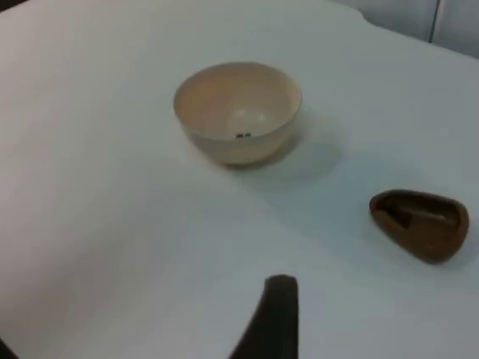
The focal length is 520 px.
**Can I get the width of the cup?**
9.0 cm

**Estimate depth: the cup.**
52.1 cm

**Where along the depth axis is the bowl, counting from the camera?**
64.5 cm

